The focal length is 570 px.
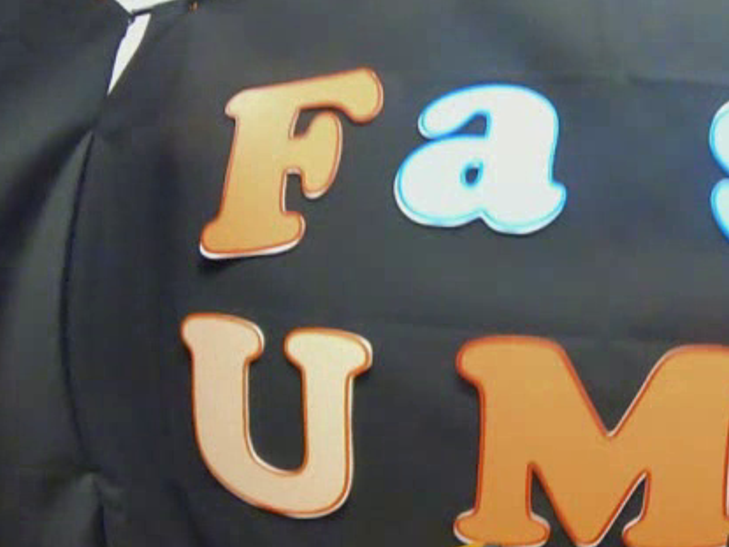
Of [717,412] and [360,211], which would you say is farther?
[360,211]

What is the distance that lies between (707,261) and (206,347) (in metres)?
0.632

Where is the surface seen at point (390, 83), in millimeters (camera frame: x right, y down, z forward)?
(20, -292, 742)

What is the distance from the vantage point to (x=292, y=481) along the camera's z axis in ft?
2.147

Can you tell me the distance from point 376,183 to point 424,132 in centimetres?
9.3

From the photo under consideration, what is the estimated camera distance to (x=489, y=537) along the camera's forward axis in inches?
21.86

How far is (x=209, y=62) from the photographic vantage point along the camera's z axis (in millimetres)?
884

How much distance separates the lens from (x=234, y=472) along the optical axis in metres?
0.687

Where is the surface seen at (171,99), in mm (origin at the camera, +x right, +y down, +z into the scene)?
(-357, -313, 885)

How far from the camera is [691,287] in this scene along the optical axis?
51.3 cm

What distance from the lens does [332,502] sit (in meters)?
0.631

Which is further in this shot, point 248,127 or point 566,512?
point 248,127

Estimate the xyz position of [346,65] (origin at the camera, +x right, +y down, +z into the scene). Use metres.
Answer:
(-0.048, -0.337, 0.786)

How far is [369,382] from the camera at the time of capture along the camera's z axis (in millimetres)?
641

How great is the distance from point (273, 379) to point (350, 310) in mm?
142

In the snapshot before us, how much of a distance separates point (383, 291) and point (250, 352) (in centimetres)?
20.1

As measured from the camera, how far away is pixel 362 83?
74.8cm

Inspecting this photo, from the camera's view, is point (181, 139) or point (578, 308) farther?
point (181, 139)

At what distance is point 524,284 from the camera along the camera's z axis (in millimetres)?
588

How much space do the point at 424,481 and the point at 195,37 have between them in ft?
2.897

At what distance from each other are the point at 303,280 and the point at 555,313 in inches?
12.27
